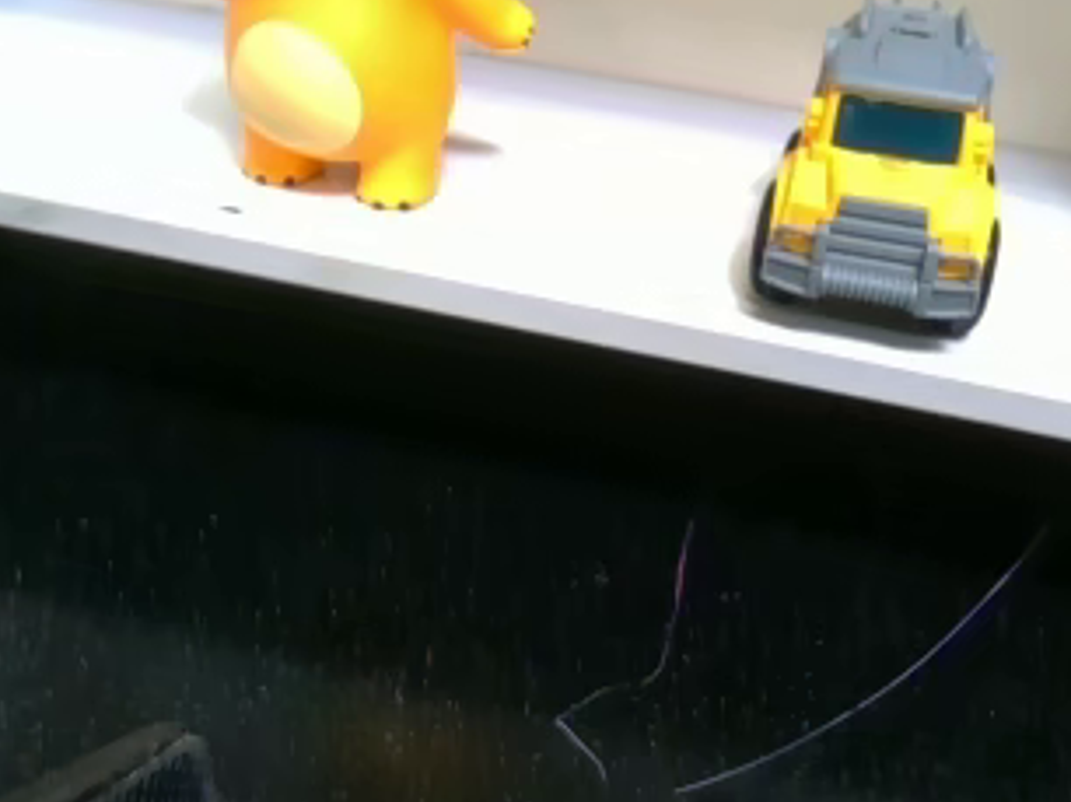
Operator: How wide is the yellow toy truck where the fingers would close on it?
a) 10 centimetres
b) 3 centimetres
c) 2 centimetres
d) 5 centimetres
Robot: d
